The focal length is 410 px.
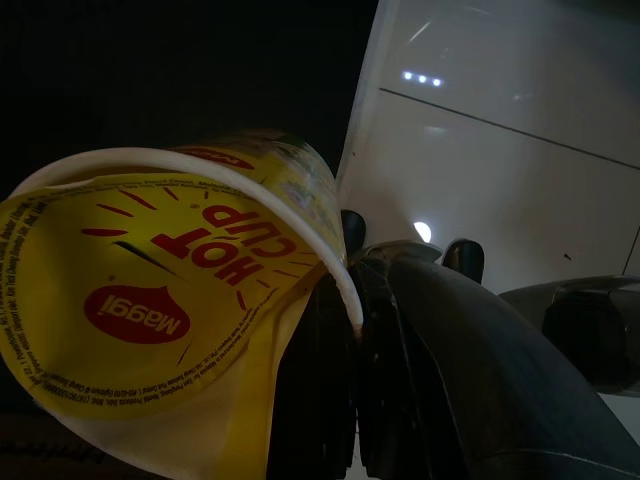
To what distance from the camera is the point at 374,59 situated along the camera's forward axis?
67.4cm

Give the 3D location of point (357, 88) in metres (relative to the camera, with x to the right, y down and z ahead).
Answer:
(0.057, -0.251, 0.679)

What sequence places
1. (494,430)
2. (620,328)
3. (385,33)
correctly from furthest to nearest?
(385,33), (620,328), (494,430)

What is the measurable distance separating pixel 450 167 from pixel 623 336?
480 millimetres

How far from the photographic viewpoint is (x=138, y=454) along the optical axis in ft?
0.37

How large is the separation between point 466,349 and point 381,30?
69.3 centimetres

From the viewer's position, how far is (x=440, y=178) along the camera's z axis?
71.6 cm

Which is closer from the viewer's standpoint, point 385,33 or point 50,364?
point 50,364

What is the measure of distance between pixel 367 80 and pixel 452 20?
174mm

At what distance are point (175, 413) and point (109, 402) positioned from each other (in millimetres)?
19

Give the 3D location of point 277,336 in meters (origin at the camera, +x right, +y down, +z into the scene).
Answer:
(-0.015, 0.031, 0.132)

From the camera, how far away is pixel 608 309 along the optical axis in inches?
11.31

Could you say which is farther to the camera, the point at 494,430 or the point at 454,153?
the point at 454,153

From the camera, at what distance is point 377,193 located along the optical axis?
708mm

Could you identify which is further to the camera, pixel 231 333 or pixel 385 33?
pixel 385 33

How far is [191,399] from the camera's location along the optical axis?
0.416ft

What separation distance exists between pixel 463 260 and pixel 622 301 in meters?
0.45

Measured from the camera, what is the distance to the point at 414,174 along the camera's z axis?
71.0cm

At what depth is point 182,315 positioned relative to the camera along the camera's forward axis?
0.428ft

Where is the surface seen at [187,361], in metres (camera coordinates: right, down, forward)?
(-0.043, 0.039, 0.129)

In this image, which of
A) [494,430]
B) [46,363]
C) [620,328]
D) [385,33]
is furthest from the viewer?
[385,33]

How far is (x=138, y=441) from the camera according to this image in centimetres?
11.5
